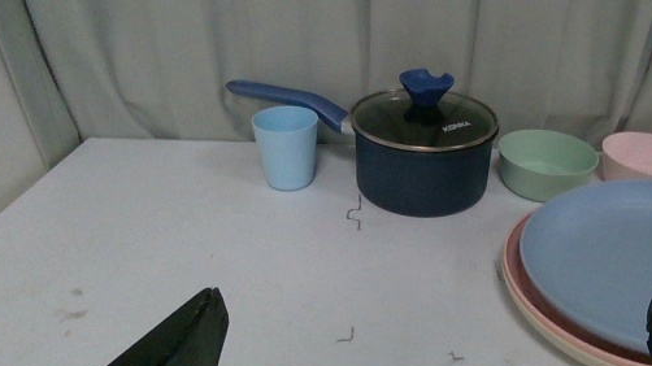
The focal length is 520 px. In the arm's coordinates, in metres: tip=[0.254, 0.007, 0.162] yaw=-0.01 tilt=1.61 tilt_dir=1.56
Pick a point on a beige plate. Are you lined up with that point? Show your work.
Beige plate: at (574, 351)
Going straight down, the gripper lands: below the image
Error right in the image ≈ 0.147 m
Error up in the image ≈ 0.204 m
Image right, in the arm's axes = (cos(yaw), sin(yaw)) = (cos(-0.01), sin(-0.01)) = (1.000, -0.010)
Image up, in the arm's axes = (-sin(yaw), cos(yaw)) = (0.010, 1.000)
Move = error right * image right + error up * image up = 0.147 * (1.000, -0.010) + 0.204 * (0.010, 1.000) = (0.149, 0.203) m
Target = tip + move = (0.254, 0.007) + (0.149, 0.203) = (0.403, 0.210) m
Distance to move = sqrt(0.149^2 + 0.203^2) = 0.252 m
Lined up (within 0.02 m)? 0.252 >= 0.02, so no
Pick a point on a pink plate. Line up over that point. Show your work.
Pink plate: at (525, 283)
Going straight down, the gripper lands: below the image
Error right in the image ≈ 0.130 m
Error up in the image ≈ 0.284 m
Image right, in the arm's axes = (cos(yaw), sin(yaw)) = (cos(-0.01), sin(-0.01)) = (1.000, -0.010)
Image up, in the arm's axes = (-sin(yaw), cos(yaw)) = (0.010, 1.000)
Move = error right * image right + error up * image up = 0.130 * (1.000, -0.010) + 0.284 * (0.010, 1.000) = (0.133, 0.283) m
Target = tip + move = (0.254, 0.007) + (0.133, 0.283) = (0.387, 0.290) m
Distance to move = sqrt(0.133^2 + 0.283^2) = 0.313 m
Lined up before the move (within 0.02 m)? 0.313 >= 0.02, so no
